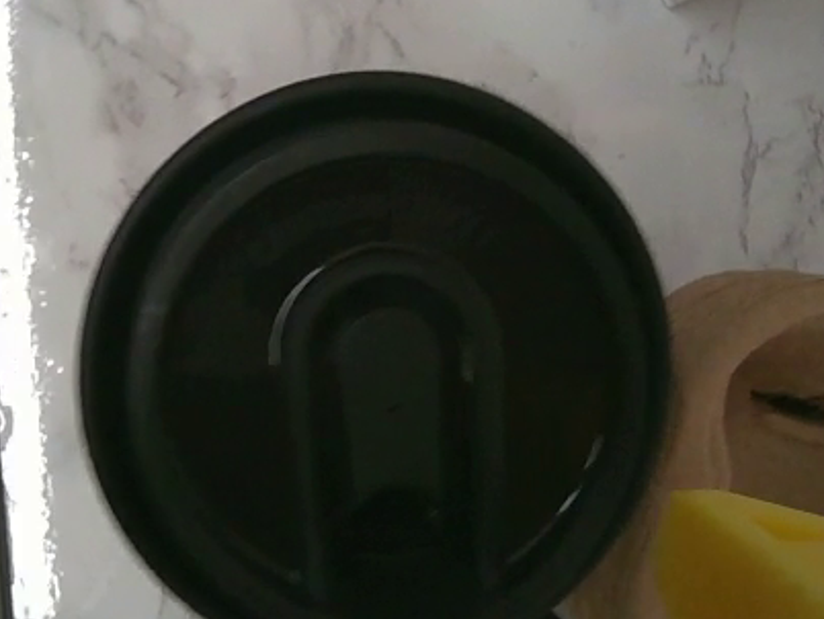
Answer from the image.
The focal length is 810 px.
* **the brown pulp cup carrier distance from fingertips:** 15.4 cm
